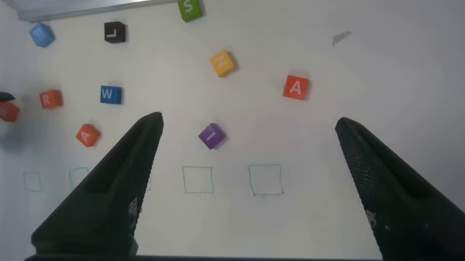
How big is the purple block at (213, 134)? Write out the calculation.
Real span ≈ 3.3 cm
Endpoints: (205, 143), (219, 128)
Apparent span = sqrt((219 - 205)^2 + (143 - 128)^2) = 21 px
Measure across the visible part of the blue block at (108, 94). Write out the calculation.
Real span ≈ 3.5 cm
Endpoints: (100, 94), (121, 95)
Apparent span = sqrt((121 - 100)^2 + (95 - 94)^2) = 21 px
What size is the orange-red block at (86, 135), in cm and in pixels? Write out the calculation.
Real span ≈ 3.4 cm
Endpoints: (82, 143), (93, 127)
Apparent span = sqrt((93 - 82)^2 + (143 - 127)^2) = 19 px
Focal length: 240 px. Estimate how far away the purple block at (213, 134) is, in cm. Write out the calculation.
Distance = focal length * real span / apparent span = 240 * 3.3 / 21 = 37.7 cm
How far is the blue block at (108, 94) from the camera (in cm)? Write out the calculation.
Distance = focal length * real span / apparent span = 240 * 3.5 / 21 = 40.0 cm
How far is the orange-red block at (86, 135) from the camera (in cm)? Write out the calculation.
Distance = focal length * real span / apparent span = 240 * 3.4 / 19 = 42.9 cm
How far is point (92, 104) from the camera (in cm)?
42.2
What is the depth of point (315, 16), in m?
0.34
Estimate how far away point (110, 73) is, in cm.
41.0
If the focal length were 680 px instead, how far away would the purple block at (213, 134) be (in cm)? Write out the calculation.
Distance = focal length * real span / apparent span = 680 * 3.3 / 21 = 106.9 cm
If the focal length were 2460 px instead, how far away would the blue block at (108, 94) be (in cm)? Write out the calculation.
Distance = focal length * real span / apparent span = 2460 * 3.5 / 21 = 410.0 cm
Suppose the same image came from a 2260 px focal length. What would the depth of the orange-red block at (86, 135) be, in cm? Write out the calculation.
Distance = focal length * real span / apparent span = 2260 * 3.4 / 19 = 404.4 cm
